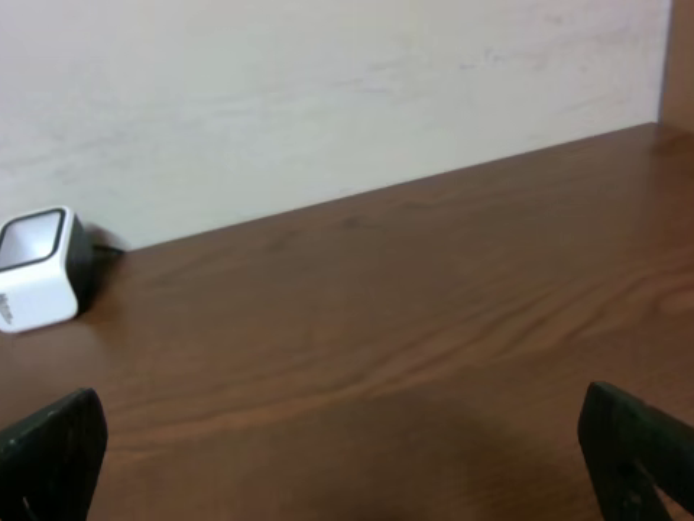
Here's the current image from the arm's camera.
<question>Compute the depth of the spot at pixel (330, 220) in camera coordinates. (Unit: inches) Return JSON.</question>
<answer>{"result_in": 21.9}</answer>
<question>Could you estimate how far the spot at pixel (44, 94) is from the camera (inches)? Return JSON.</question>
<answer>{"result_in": 19.2}</answer>
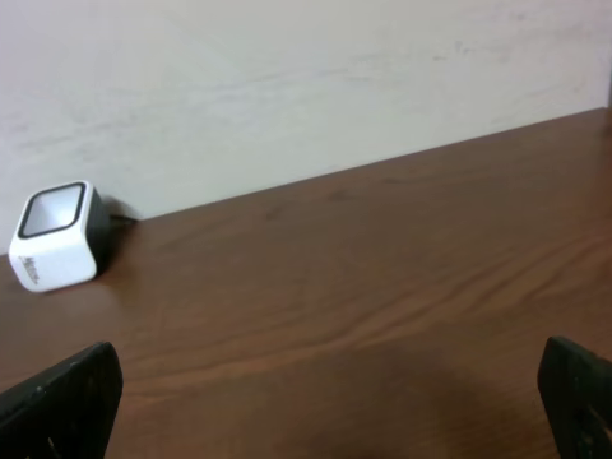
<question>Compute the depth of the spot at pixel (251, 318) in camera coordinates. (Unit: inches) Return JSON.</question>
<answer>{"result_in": 14.8}</answer>
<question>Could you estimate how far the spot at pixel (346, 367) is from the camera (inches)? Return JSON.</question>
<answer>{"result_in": 12.0}</answer>
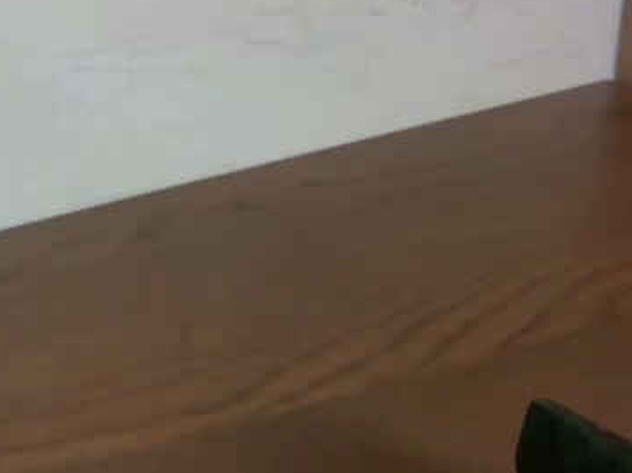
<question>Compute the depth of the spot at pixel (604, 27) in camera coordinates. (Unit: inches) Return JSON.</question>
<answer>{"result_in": 25.6}</answer>
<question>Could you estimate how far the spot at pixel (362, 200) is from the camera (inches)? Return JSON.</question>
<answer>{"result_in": 20.3}</answer>
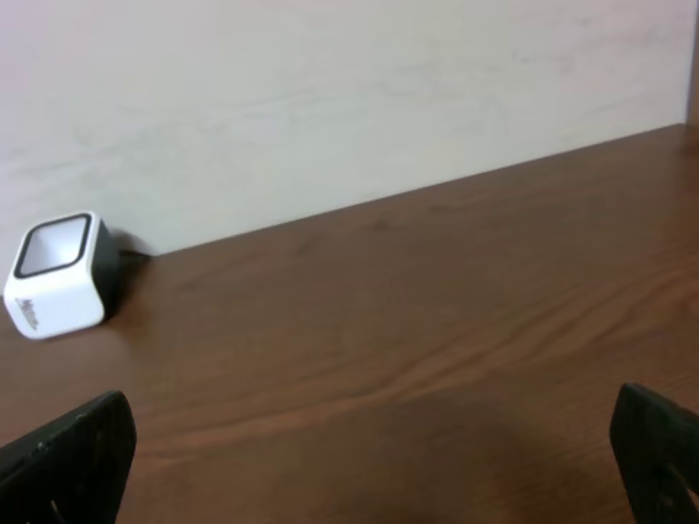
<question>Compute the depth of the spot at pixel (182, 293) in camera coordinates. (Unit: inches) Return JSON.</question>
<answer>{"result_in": 20.1}</answer>
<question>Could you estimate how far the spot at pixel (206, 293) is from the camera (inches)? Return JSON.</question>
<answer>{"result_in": 19.7}</answer>
